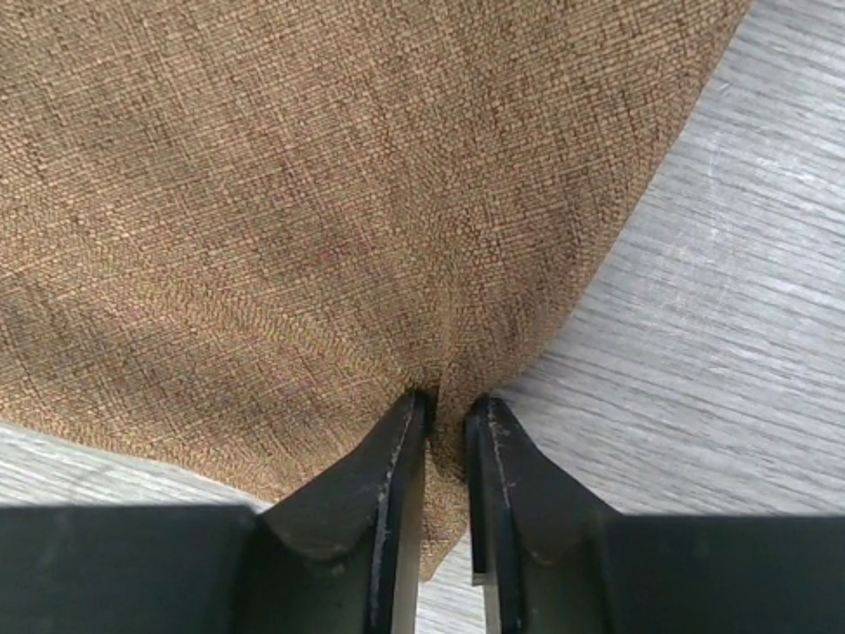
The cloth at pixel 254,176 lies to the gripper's left.
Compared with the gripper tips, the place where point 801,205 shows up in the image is higher.
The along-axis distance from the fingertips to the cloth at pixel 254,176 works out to 23 millimeters.
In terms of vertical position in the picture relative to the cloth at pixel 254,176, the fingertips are further down.
